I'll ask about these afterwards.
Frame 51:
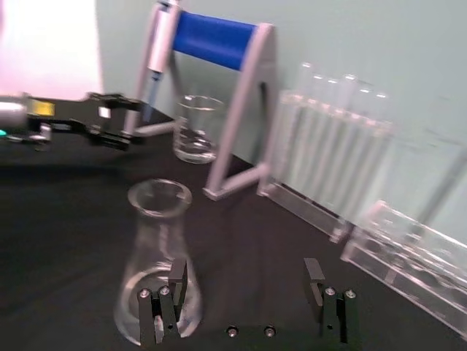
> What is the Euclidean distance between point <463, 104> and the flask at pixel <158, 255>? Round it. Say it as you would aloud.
thirty-eight centimetres
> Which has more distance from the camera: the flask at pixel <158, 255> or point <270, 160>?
point <270, 160>
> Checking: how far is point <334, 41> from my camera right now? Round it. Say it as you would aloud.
forty-two centimetres
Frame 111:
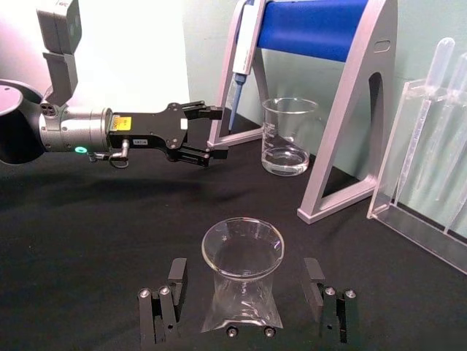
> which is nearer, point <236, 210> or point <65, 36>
point <65, 36>
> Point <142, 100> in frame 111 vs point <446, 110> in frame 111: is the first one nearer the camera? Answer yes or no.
no
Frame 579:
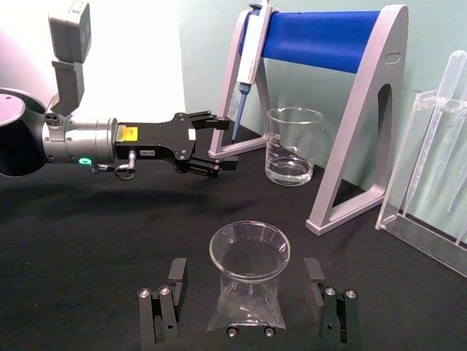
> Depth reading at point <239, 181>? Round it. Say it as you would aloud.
fifty-one centimetres
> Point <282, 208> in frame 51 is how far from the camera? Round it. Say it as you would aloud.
forty-nine centimetres
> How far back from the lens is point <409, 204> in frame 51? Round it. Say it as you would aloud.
forty-one centimetres
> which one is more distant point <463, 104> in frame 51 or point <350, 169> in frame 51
point <350, 169> in frame 51
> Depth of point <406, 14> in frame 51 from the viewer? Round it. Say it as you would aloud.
thirty-five centimetres
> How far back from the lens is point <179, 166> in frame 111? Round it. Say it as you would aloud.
fifty-four centimetres
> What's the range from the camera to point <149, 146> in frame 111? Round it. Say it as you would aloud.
thirty-seven centimetres
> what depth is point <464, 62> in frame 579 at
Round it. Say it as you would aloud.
twenty-nine centimetres
